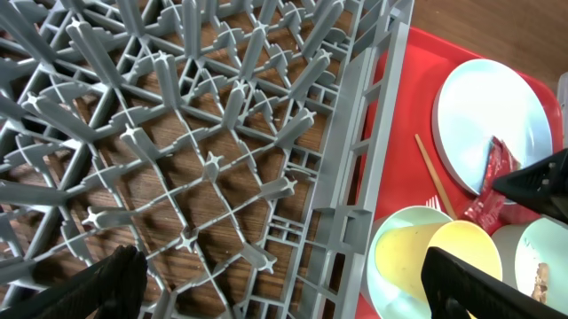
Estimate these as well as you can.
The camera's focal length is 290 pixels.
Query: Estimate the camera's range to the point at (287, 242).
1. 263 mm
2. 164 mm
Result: 1
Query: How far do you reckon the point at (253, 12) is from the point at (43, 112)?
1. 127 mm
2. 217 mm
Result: 2
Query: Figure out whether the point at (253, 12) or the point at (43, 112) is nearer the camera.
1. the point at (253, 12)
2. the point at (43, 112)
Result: 2
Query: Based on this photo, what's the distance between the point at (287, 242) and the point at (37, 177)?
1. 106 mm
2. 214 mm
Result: 2
